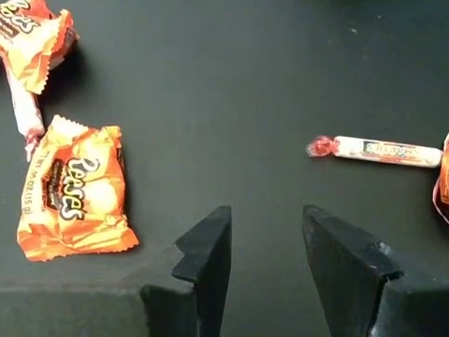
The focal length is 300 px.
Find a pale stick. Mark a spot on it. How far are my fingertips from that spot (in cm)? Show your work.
Where the fingertips would meet: pixel (268, 224), depth ≈ 11.0 cm
Pale stick: pixel (378, 150), depth ≈ 17.8 cm
Ahead = object depth - fingertip depth = 17.8 - 11.0 = 6.8 cm
Right of the fingertips ≈ 7.1 cm
Down from the fingertips ≈ -3.2 cm
Total distance = sqrt(ahead^2 + right^2 + down^2) = sqrt(6.8^2 + 7.1^2 + (-3.2)^2) = 10.3 cm
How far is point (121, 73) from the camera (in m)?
0.201
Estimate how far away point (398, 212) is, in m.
0.175
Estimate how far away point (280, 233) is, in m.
0.164
